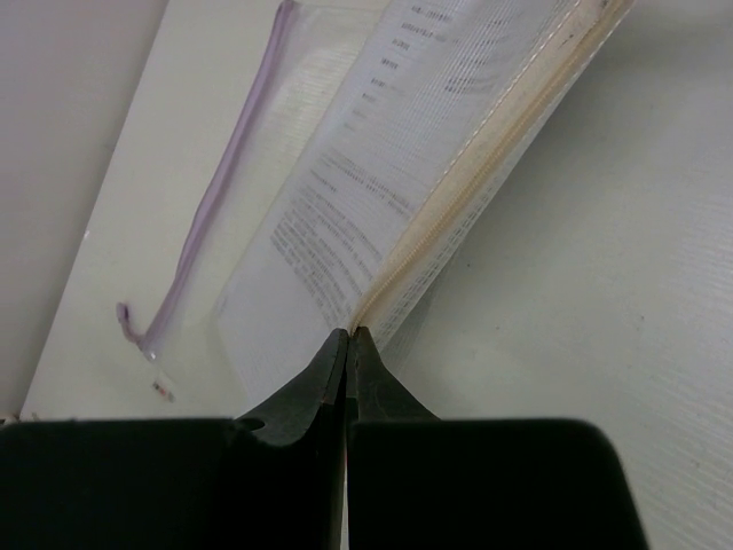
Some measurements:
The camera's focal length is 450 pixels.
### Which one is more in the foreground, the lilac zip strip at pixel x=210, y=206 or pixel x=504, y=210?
Pixel x=504, y=210, it seems.

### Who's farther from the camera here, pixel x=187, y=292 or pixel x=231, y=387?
That would be pixel x=187, y=292.

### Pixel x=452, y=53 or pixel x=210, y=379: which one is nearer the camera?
Pixel x=452, y=53 is the nearer one.

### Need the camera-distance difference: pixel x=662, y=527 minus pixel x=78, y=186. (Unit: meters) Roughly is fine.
That's about -0.35 m.

